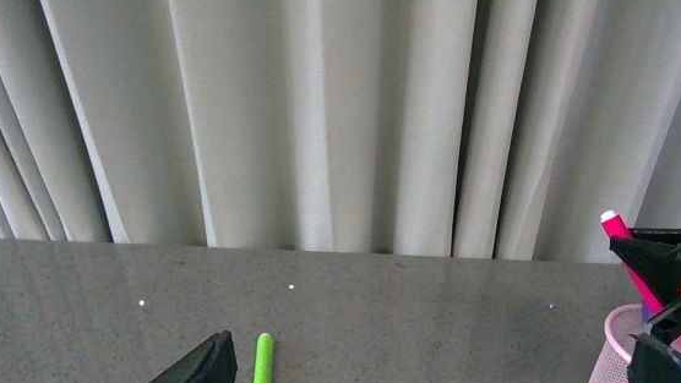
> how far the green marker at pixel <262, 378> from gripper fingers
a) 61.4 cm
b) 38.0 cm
b
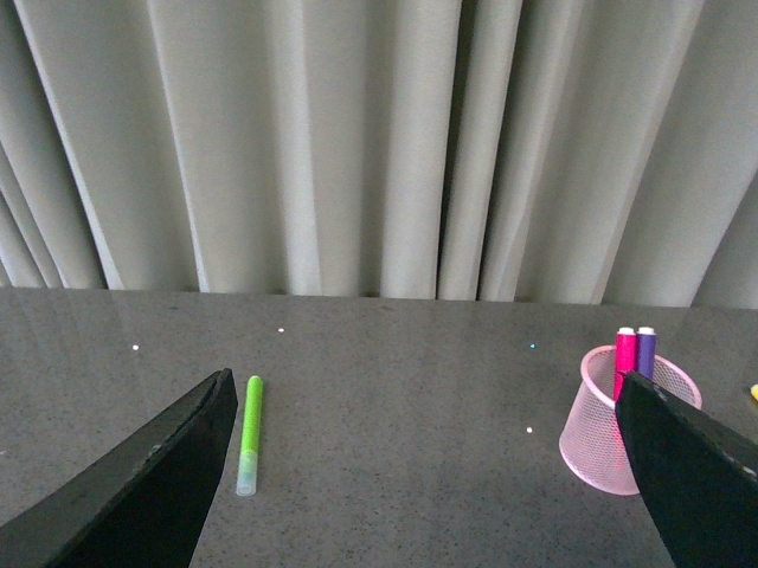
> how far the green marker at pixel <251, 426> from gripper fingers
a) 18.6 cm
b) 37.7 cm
b
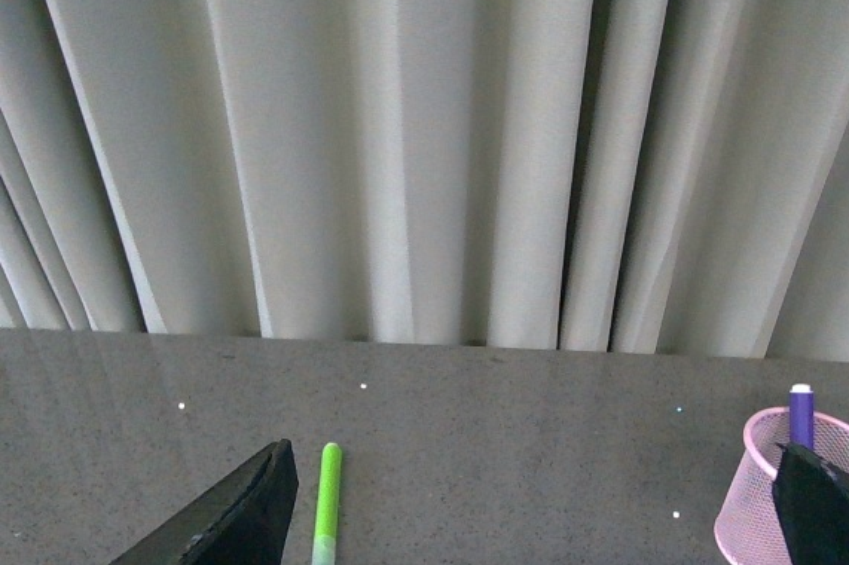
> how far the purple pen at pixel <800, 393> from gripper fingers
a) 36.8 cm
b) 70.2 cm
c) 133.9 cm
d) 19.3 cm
a
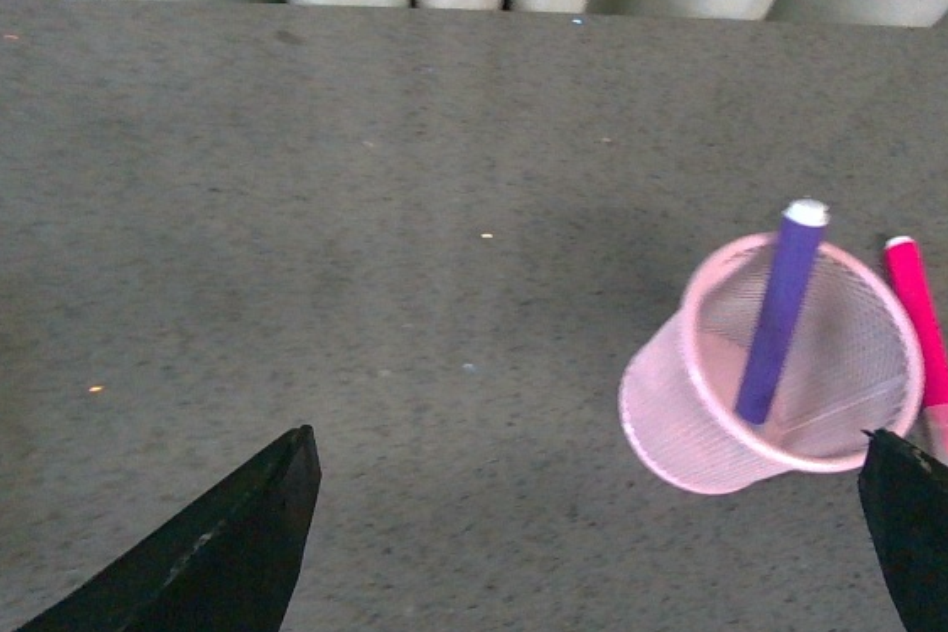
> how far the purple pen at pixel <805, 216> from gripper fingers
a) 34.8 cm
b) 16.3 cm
b
